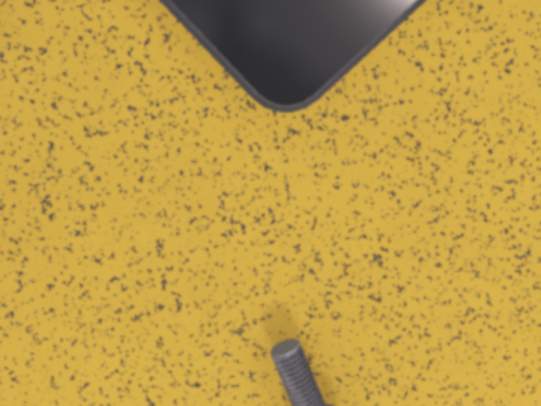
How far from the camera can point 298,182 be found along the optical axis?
202 millimetres

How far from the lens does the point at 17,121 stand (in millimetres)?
194

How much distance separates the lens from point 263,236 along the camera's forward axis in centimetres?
20.6

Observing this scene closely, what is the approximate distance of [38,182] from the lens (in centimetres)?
19.9

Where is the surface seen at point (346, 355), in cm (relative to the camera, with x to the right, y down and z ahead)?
(1.9, 3.8, 21.5)

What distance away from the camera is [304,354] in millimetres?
208

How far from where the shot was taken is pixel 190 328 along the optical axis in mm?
211

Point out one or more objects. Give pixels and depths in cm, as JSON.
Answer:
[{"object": "bolt", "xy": [307, 400], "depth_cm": 20.7}]

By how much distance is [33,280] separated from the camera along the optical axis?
0.674ft

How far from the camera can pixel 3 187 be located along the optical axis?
19.9cm
